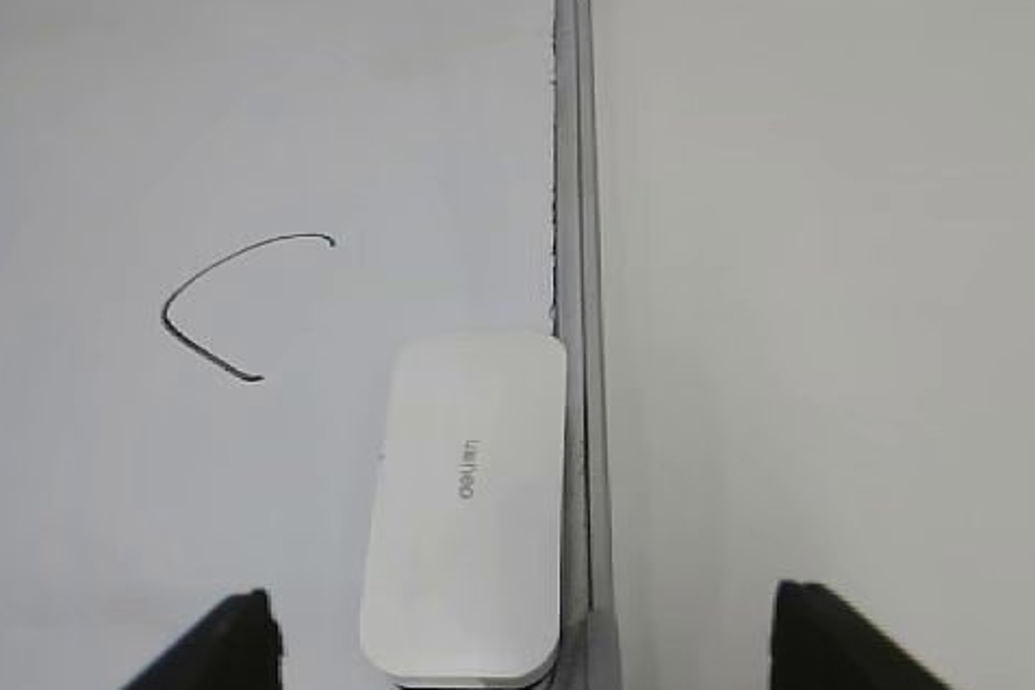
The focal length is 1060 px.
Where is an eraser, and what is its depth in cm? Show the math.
Pixel: (463, 510)
Endpoints: (371, 507), (562, 515)
Size in the image = sqrt((562 - 371)^2 + (515 - 507)^2) = 191 px
Physical size: about 6.4 cm
Distance from the camera = focal length * physical size / size in the image = 1060 * 6.4 / 191 = 35.5 cm
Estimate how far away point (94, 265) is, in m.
0.460
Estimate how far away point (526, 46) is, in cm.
53.2
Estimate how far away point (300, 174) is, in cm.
48.7
